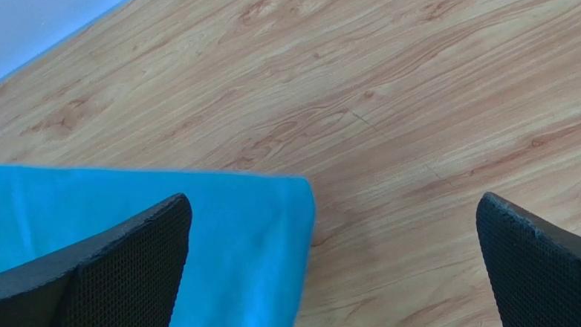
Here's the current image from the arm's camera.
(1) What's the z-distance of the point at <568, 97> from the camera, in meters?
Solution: Looks like 0.360 m.
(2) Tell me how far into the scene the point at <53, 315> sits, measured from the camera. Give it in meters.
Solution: Its depth is about 0.083 m.
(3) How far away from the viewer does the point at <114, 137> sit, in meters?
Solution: That's 0.622 m.
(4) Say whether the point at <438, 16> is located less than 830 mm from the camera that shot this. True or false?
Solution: True.
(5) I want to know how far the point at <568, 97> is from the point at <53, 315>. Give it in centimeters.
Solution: I get 38.8 cm.
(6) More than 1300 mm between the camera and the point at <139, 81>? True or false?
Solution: False.
